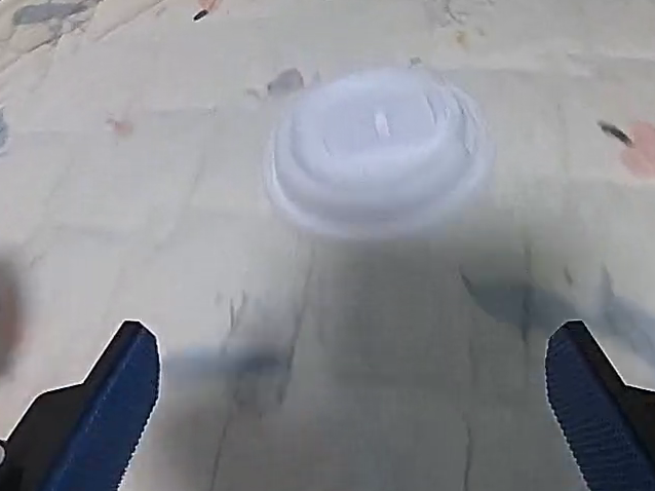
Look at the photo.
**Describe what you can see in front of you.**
A round white plastic item that looks like a cup lid is resting on a pale, creased cloth with a faded grey-blue and pinkish pattern. Two gripper fingers with dark blue inner pads reach in from the lower left and lower right.

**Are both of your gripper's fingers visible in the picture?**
Yes, both are visible.

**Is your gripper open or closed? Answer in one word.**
Open

**Can I get the width of the lid at column 378, row 150? Answer in a sentence.**
The lid at column 378, row 150 is roughly 9.3 cm across.

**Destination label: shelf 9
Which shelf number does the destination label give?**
Shelf 9

